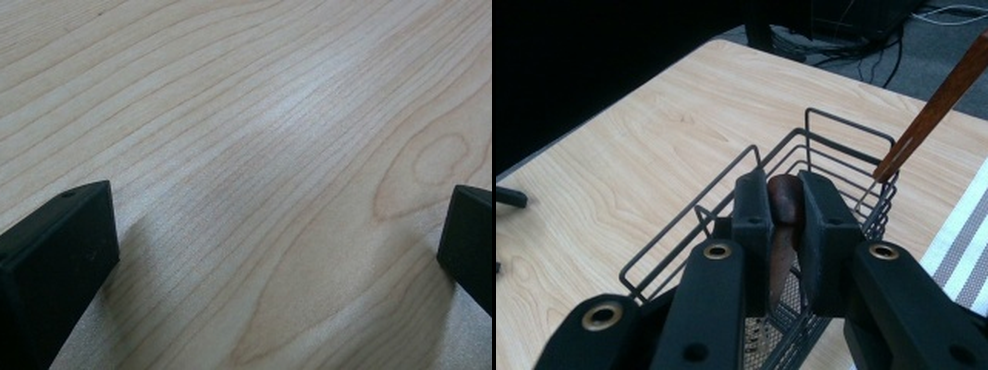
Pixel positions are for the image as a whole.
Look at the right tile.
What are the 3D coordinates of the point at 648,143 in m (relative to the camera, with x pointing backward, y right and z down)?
(-0.478, -0.132, -0.058)

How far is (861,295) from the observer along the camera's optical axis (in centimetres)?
7.1

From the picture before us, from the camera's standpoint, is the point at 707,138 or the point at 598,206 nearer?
the point at 598,206

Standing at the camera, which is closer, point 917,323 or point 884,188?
point 917,323

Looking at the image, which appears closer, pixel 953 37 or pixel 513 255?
pixel 513 255

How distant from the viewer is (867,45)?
5.238ft

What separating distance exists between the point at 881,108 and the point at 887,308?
0.425 meters

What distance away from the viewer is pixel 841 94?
46.6cm

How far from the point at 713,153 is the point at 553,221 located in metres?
0.216

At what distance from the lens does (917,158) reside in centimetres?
36.9

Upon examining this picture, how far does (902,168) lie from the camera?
364 mm

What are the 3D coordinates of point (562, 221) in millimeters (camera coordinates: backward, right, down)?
(-413, -220, 45)

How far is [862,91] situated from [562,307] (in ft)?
1.468

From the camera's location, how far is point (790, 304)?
28.6cm

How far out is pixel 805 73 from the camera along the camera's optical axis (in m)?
0.517

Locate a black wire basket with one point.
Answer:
(822,147)

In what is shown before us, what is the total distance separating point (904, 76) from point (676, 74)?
118.7 cm

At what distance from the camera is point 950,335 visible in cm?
4.9

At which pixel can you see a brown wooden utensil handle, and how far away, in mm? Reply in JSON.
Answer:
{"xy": [784, 206], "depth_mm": 95}
